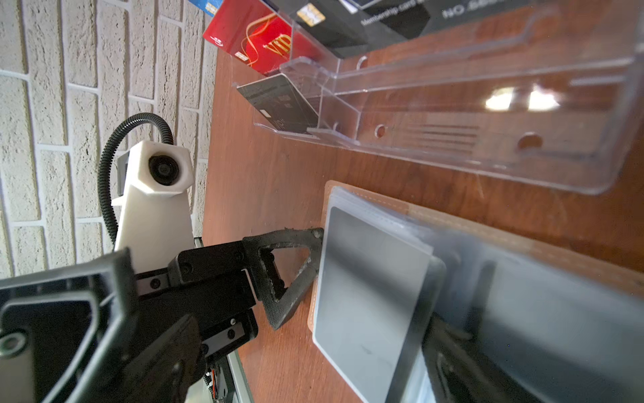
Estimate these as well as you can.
Which direction, right or left, would a camera pan that heads away from the card holder @ (470, 225)?
Answer:
Left
After flipping this image so top swaps with bottom, is the card holder @ (470, 225) on the left or right?
Answer:
Right
